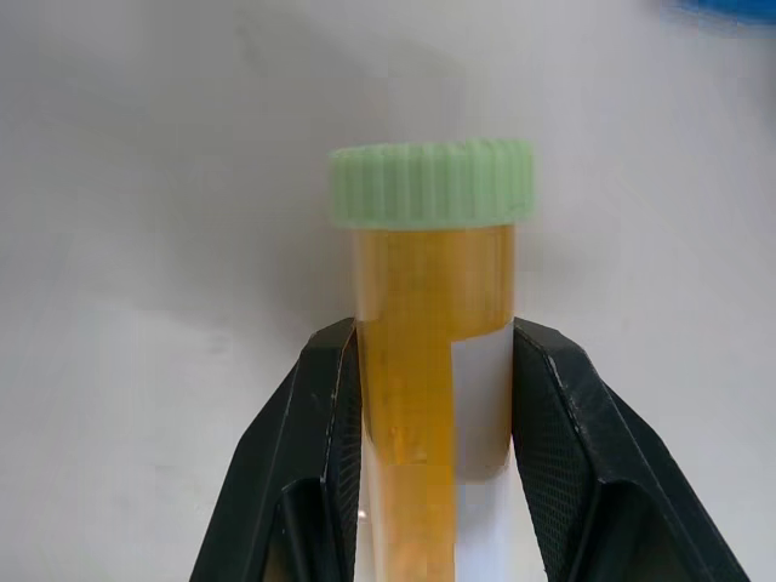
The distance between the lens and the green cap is 74 millimetres.
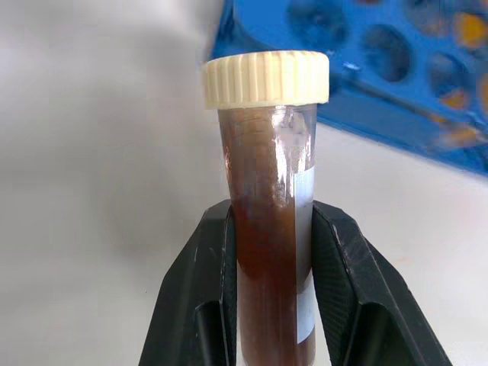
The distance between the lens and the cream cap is 71 millimetres.
